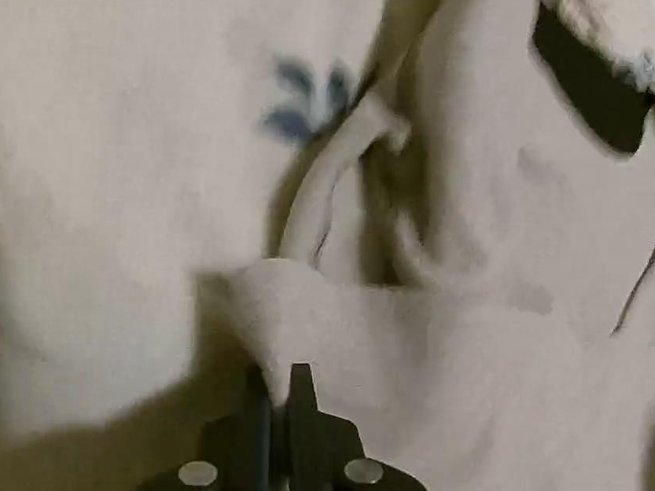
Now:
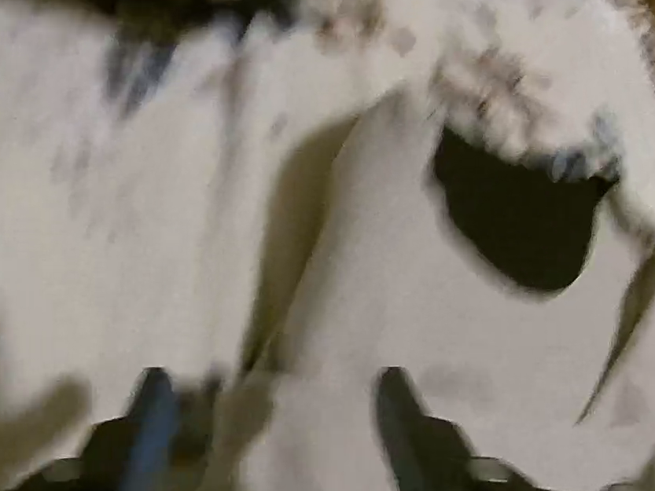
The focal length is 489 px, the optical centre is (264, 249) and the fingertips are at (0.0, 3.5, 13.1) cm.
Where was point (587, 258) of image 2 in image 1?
[640, 148]
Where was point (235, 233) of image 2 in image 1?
out of view
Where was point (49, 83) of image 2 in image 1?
out of view
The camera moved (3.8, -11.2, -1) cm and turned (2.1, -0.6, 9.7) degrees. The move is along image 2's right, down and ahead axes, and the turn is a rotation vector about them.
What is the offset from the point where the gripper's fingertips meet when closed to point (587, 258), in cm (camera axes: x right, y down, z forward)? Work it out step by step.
In image 1: (640, 148)
Lens distortion: too large to triangulate
Estimated depth ≈ 27.4 cm
Right of the camera ≈ 21.6 cm
Down from the camera ≈ 0.6 cm
From the fingertips = (right, down, depth) − fingertips = (21.6, 0.6, 27.4) − (0.0, 3.5, 13.1) = (21.6, -2.9, 14.3) cm
Is that point where the fingertips would close? no
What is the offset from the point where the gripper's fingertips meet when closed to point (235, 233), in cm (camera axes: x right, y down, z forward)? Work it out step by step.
In image 1: out of view, so can't triangulate
Estimated depth ≈ 20.2 cm
Right of the camera = (x − centre x) × depth ÷ focal length = (235 − 264) × 20.2 ÷ 489 = -1.2 cm
Down from the camera = (y − centre y) × depth ÷ focal length = (233 − 249) × 20.2 ÷ 489 = -0.7 cm
From the fingertips = (right, down, depth) − fingertips = (-1.2, -0.7, 20.2) − (0.0, 3.5, 13.1) = (-1.2, -4.2, 7.1) cm
Is that point where the fingertips would close? no
